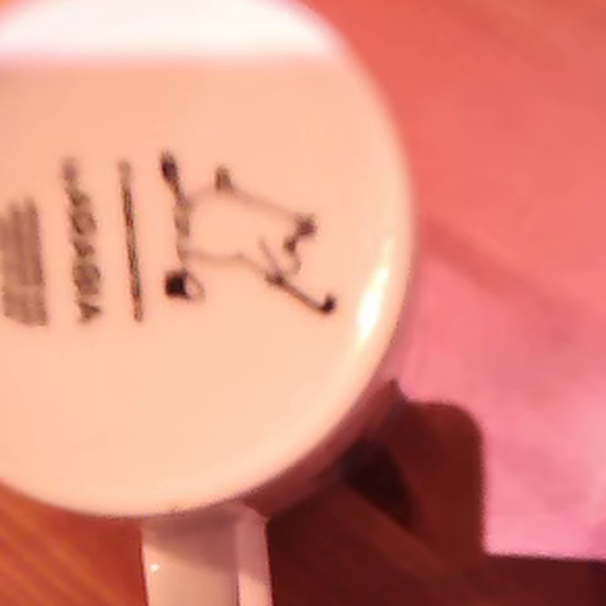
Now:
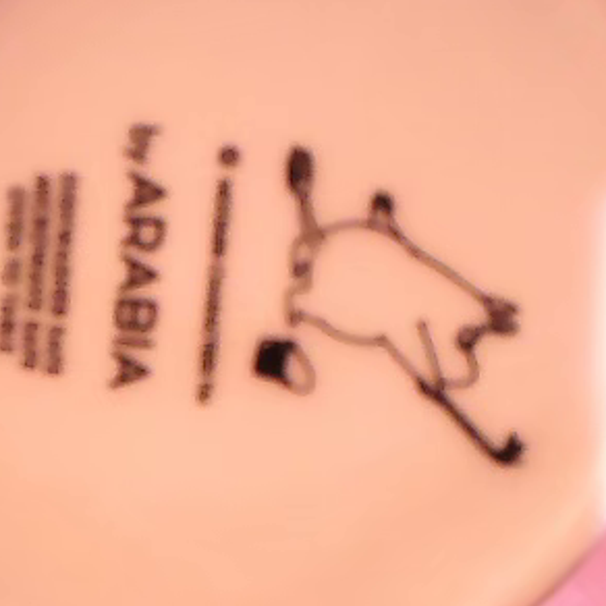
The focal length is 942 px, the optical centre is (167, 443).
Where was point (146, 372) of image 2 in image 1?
moved
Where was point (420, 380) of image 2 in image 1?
moved
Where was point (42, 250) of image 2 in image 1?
moved
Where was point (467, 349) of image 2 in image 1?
moved
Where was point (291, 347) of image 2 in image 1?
moved
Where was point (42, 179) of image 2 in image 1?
moved
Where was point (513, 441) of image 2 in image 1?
moved
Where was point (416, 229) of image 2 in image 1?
moved
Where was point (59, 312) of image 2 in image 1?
moved
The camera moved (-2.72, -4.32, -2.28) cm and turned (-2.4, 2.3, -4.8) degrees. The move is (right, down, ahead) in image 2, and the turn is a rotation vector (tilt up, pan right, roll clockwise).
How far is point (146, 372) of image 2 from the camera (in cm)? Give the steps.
Match in image 1: it moved, so can't triangulate
Depth by eye ≈ 7.6 cm
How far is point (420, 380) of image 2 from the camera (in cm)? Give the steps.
Match in image 1: it moved, so can't triangulate
Depth by eye ≈ 7.3 cm
